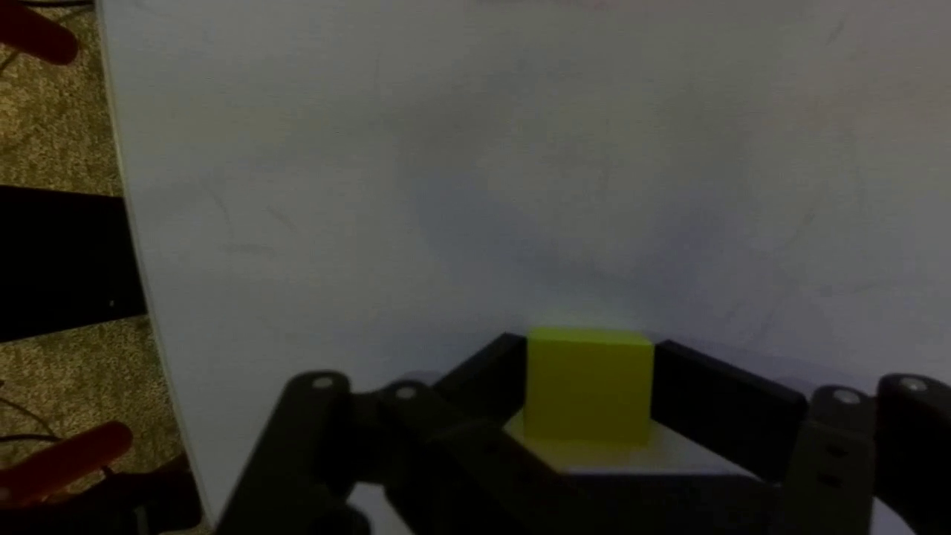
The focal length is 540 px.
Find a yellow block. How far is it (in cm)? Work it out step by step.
Position in the image: (590, 390)
Edge pixels: (525, 387), (652, 393)
Size in the image = sqrt((652 - 525)**2 + (393 - 387)**2) = 127 px
Physical size ~ 3.3 cm
Distance = focal length * physical size / size in the image = 540 * 3.3 / 127 = 14.0 cm
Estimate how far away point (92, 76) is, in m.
0.901
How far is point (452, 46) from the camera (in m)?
0.152
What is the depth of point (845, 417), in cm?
10.8
